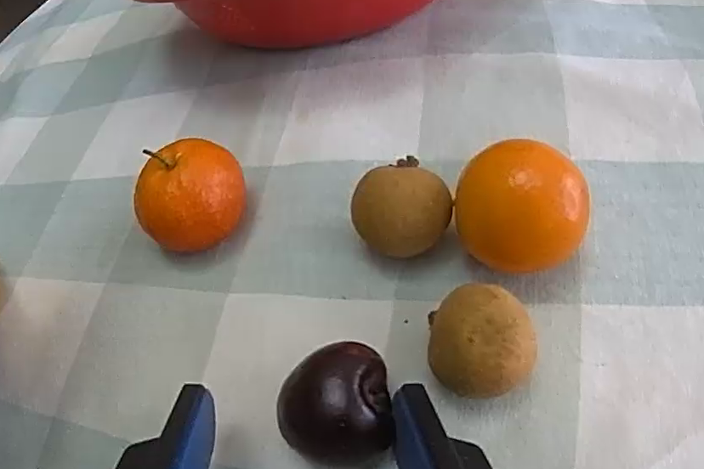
Poking the orange at (523, 204) so it moves toward the image's vertical centre line: left or right side? Right.
Suppose a hand passes sideways just in front of the lens, blocking the orange at (523, 204) later than the dark plum at (337, 412). From which side, left or right, did it enter? Left.
